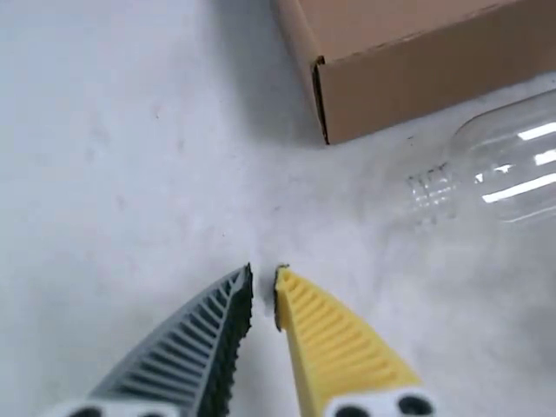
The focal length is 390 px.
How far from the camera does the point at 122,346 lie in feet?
0.524

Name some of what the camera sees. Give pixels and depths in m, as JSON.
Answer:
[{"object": "box", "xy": [426, 87], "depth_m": 0.147}]

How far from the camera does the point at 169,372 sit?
3.29 inches

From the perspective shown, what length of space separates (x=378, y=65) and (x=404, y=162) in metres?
0.046

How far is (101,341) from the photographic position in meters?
0.162

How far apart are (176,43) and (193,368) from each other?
0.603 feet

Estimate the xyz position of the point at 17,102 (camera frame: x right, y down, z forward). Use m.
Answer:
(-0.151, -0.062, 0.226)

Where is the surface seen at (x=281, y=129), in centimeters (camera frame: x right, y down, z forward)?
(0.0, -3.7, 18.0)

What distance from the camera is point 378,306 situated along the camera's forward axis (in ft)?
0.472

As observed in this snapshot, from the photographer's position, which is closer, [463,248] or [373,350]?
[373,350]

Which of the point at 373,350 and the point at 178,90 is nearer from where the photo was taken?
the point at 373,350

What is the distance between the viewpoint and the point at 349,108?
147mm

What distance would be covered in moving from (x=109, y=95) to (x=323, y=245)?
0.144 m

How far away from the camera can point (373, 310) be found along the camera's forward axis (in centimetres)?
14.3

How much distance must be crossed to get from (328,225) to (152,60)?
0.137 m

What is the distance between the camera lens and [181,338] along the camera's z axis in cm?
9.4

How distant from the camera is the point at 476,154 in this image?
156 millimetres
